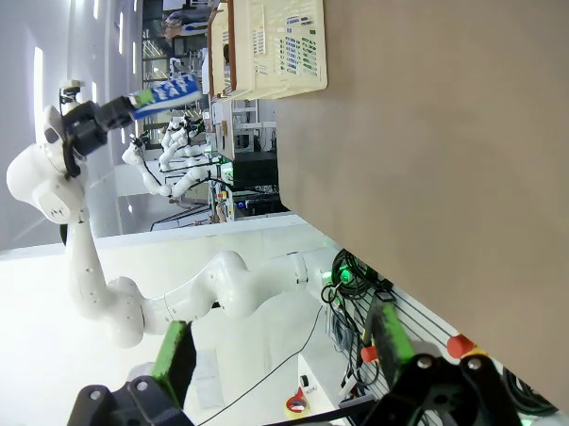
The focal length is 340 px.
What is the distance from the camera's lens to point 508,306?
317 millimetres

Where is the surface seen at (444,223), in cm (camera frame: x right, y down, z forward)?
(21.3, 1.3, 41.6)

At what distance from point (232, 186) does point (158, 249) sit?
129.1 cm

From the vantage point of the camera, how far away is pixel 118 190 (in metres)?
5.43

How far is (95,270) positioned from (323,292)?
0.60 m

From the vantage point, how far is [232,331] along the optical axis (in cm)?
209.9

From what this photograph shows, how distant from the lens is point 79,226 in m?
0.65

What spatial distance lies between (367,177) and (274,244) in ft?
4.96

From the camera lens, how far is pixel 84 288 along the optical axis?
0.68 metres

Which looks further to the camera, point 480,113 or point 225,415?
point 225,415

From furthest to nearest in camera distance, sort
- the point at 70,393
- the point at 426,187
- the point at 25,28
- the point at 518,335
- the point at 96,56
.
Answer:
the point at 96,56, the point at 25,28, the point at 70,393, the point at 426,187, the point at 518,335

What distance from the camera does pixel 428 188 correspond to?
0.44m

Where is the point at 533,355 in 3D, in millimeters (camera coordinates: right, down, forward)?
(274, 154, 276)

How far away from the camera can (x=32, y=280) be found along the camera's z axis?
160.8 centimetres

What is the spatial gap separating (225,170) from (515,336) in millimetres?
2881

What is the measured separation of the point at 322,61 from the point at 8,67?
2.69 metres

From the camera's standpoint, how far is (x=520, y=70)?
0.26 m

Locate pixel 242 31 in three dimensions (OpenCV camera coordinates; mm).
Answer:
(-80, -355, 594)

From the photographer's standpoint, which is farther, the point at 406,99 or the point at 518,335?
the point at 406,99

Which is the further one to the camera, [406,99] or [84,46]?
[84,46]

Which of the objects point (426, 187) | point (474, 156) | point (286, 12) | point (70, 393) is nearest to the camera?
point (474, 156)

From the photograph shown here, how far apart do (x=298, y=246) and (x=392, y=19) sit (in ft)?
5.79

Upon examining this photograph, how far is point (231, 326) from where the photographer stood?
82.23 inches
